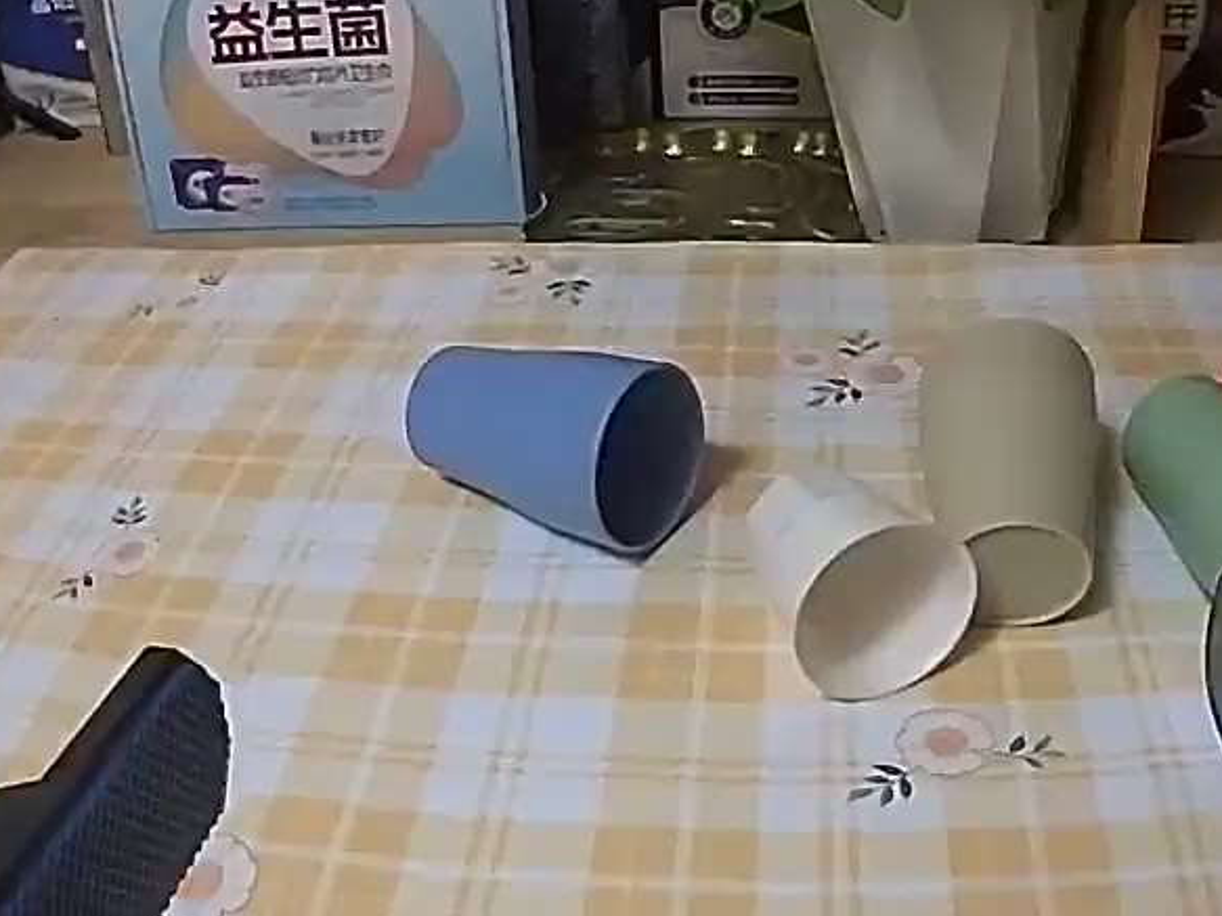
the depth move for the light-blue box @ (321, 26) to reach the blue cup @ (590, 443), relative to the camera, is closer
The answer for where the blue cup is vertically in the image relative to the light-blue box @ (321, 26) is down.
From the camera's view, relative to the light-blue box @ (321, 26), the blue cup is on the right.
